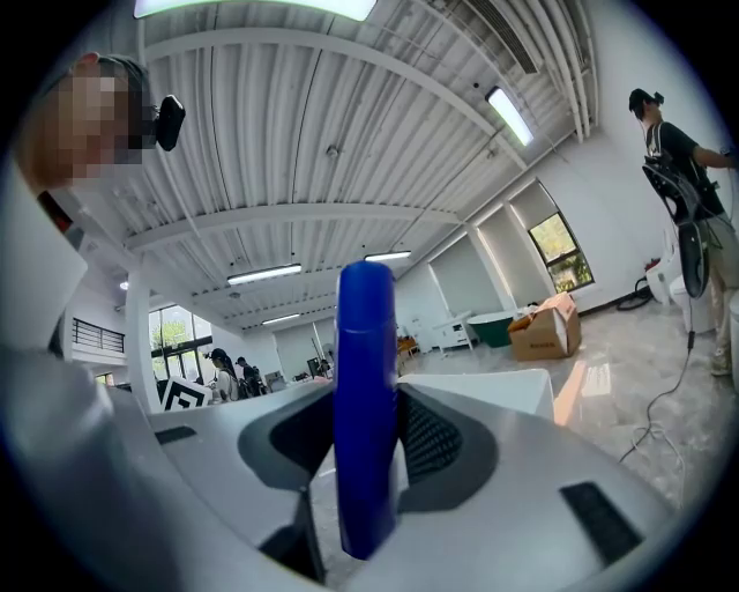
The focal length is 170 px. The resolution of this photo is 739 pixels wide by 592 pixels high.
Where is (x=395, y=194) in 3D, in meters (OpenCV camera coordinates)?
(0.363, -1.571, 2.436)

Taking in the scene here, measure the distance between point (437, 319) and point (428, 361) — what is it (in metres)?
1.350

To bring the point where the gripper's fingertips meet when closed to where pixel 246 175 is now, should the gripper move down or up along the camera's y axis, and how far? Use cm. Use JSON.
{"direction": "up", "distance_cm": 127.6}

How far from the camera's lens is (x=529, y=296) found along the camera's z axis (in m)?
2.887

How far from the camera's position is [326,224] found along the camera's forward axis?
2547 mm

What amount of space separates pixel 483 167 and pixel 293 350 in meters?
7.071

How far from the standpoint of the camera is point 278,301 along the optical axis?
4610 millimetres

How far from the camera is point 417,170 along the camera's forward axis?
2.057 meters

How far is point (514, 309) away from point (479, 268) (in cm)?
122.1

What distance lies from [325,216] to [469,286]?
12.201 ft

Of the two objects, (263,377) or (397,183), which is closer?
(397,183)

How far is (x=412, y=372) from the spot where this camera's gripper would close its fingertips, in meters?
4.254

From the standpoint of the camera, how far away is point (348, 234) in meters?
2.982

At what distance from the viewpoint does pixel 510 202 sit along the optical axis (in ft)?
9.167

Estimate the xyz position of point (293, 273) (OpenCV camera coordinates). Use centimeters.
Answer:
(-171.0, -51.3, 359.7)

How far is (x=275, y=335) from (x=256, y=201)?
16.793 ft

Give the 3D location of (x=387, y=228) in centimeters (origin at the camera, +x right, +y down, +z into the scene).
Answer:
(30.4, -134.1, 325.5)

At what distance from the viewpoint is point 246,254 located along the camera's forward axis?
2.394 metres

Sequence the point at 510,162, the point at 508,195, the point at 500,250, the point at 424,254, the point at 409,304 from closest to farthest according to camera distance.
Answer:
1. the point at 510,162
2. the point at 508,195
3. the point at 500,250
4. the point at 424,254
5. the point at 409,304

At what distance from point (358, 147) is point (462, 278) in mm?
3822

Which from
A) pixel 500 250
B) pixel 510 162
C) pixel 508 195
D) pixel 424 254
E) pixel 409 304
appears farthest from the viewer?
pixel 409 304

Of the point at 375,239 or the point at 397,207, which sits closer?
the point at 397,207

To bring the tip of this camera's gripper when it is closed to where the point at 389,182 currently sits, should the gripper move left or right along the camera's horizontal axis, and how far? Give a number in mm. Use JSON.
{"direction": "right", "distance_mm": 254}

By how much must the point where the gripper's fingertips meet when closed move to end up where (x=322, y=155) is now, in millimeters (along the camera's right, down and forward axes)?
(-499, -1510, 1357)

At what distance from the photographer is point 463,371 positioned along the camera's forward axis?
269.5 centimetres

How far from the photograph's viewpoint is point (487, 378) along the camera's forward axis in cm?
104.7

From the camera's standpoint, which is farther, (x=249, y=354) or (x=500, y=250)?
(x=249, y=354)
